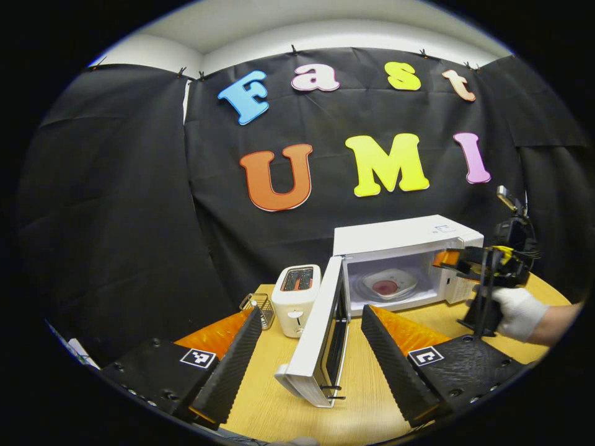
Q: the camera and pixel (313, 149) less than 50 in apart?
A: yes
Q: The white toaster at (295, 299) or the microwave oven at (410, 259), farther from camera?
A: the microwave oven
Q: From the camera's point of view, how much farther is pixel (251, 245) than pixel (392, 251)? No need to be exact.
A: 17 in
